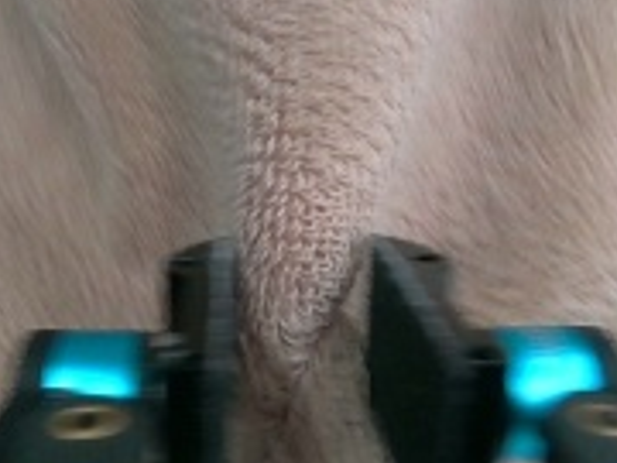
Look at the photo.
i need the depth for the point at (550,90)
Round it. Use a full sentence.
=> Measured from the camera, the point at (550,90) is 18 cm away.
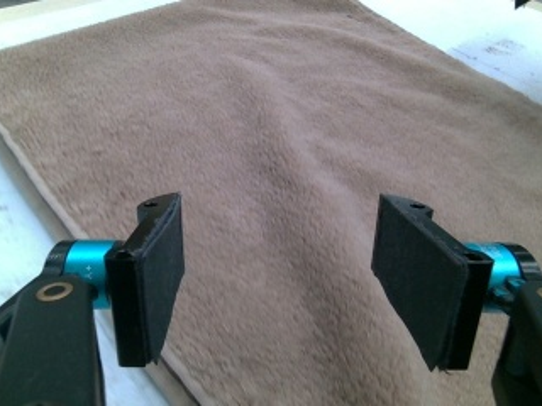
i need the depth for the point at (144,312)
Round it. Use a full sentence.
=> Measured from the camera, the point at (144,312) is 7 cm away.
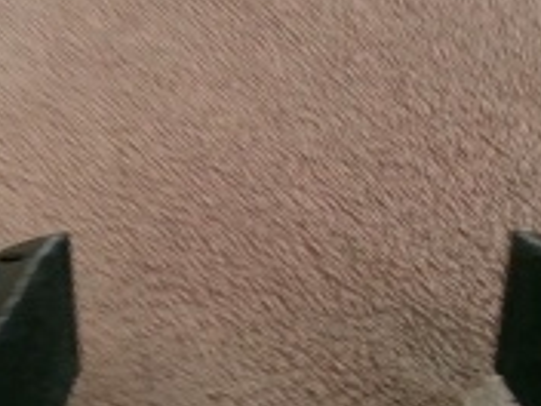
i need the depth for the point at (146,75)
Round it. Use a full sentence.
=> Measured from the camera, the point at (146,75) is 15 cm away.
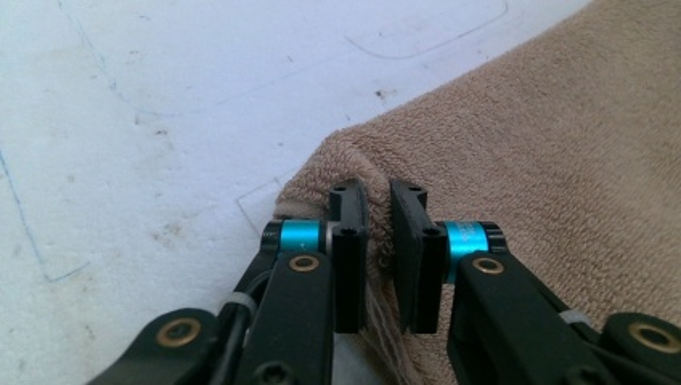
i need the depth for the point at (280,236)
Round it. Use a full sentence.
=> Measured from the camera, the point at (280,236) is 8 cm away.
